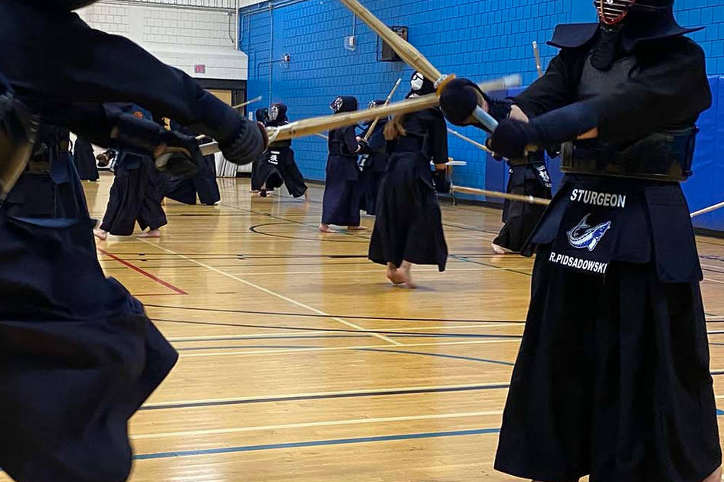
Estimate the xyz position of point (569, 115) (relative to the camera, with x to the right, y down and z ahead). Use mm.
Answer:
(591, -364, 2975)

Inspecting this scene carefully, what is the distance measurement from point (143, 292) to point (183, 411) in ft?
10.8

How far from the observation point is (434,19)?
17.6m

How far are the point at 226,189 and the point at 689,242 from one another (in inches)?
726

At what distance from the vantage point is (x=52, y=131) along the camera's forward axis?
3.54 metres

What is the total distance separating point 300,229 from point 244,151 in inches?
420

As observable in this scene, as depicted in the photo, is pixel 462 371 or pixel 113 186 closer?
pixel 462 371

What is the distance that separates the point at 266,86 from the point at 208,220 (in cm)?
1058

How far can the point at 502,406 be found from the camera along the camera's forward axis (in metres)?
4.79

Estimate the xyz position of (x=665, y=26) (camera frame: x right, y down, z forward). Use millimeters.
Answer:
(924, -662, 3193)

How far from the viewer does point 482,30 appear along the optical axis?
16.4 m

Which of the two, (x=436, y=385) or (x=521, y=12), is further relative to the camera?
(x=521, y=12)

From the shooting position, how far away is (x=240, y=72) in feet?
81.3

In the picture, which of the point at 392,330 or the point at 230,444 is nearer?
the point at 230,444

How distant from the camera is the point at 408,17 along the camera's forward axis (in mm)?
18316

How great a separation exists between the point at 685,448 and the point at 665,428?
12 centimetres

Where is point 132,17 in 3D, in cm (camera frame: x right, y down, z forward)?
(-547, -534, 2359)

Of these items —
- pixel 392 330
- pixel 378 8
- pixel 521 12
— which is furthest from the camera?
pixel 378 8

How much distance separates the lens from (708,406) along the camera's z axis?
3389 mm

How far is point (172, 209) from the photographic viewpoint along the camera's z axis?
1553 centimetres

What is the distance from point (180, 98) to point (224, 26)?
2332 centimetres

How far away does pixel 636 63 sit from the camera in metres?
3.21

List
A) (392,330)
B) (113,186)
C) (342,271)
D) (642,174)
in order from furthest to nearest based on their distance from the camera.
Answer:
(113,186) > (342,271) > (392,330) > (642,174)
